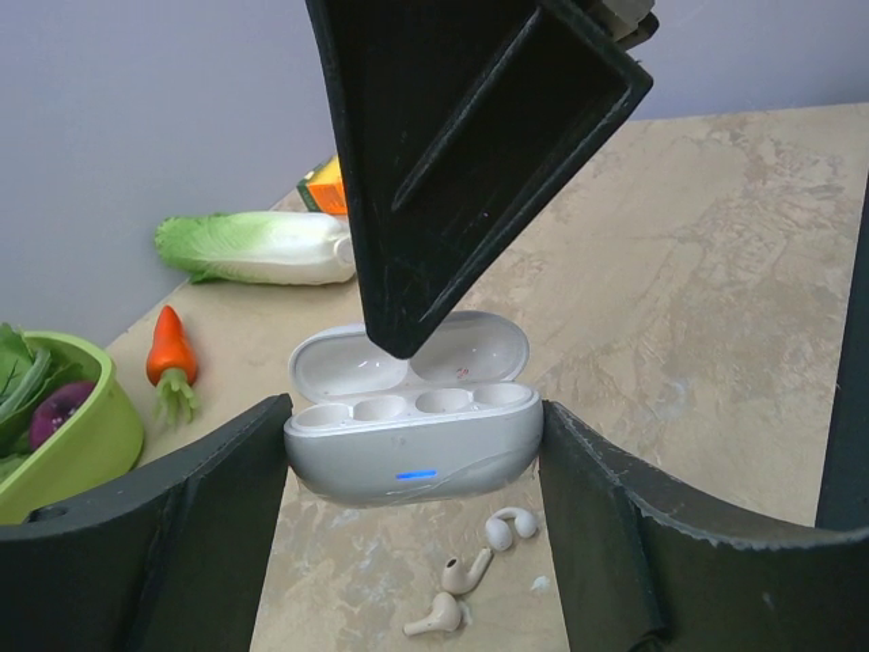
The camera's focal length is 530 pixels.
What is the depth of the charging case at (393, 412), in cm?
13.4
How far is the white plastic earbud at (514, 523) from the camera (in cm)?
29.8
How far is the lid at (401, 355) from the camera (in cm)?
14.7
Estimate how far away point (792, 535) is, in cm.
6.4
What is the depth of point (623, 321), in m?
0.384
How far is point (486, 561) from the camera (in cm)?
28.4
